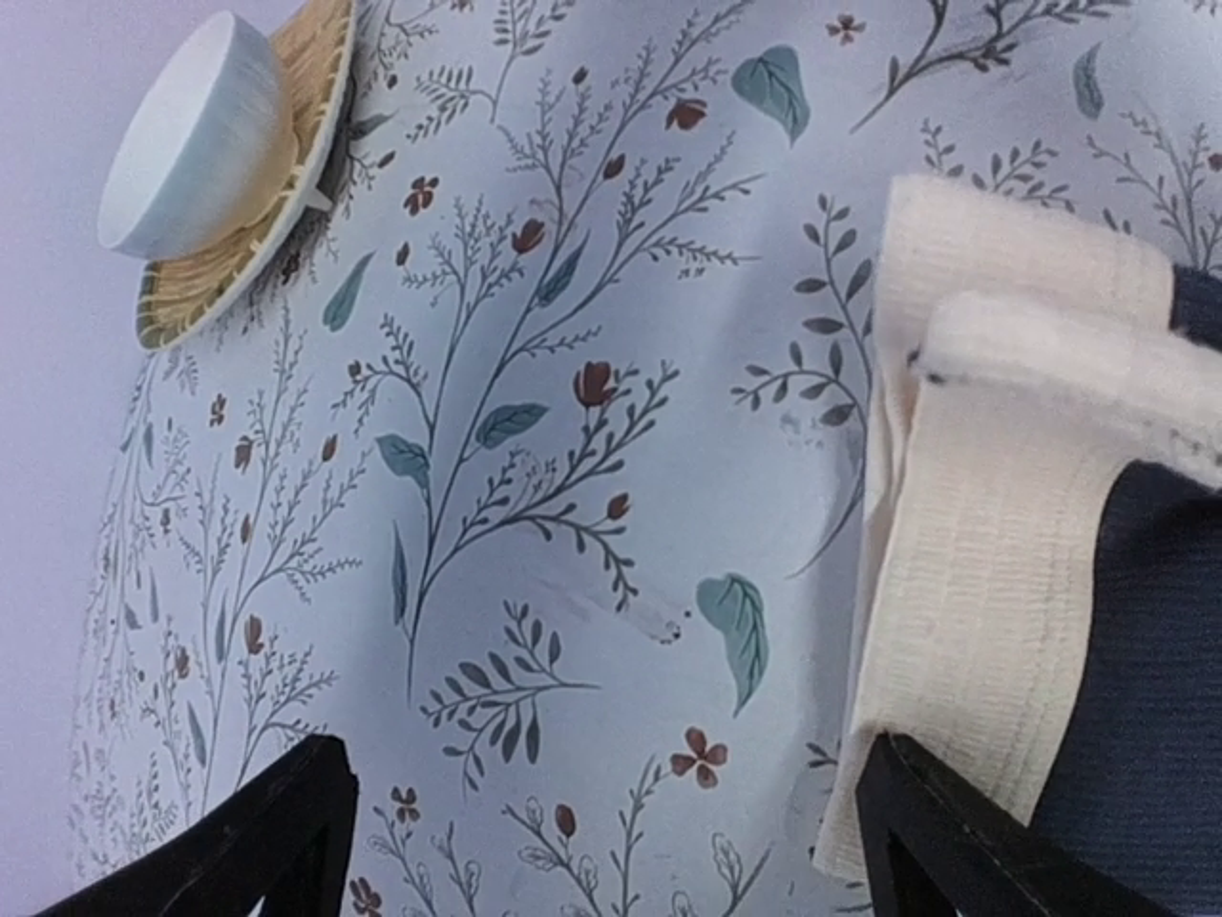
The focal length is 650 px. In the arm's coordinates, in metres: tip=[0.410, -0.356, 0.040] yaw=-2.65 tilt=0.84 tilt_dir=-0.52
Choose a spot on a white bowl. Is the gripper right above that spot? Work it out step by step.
White bowl: pixel (205, 153)
Spot straight below the gripper: (700, 738)
Gap right in the image ~ -0.160 m
Gap up in the image ~ 0.182 m
Image right, in the arm's axes = (cos(yaw), sin(yaw)) = (cos(-2.65), sin(-2.65)) = (-0.882, -0.472)
Image up, in the arm's axes = (-sin(yaw), cos(yaw)) = (0.472, -0.882)
Move = gap right * image right + gap up * image up = -0.160 * (-0.882, -0.472) + 0.182 * (0.472, -0.882) = (0.227, -0.085) m
New position = tip + move = (0.410, -0.356) + (0.227, -0.085) = (0.637, -0.441) m
Distance to move = sqrt(0.227**2 + (-0.085)**2) = 0.242 m
Lined up (within 0.02 m)? 0.242 >= 0.02, so no
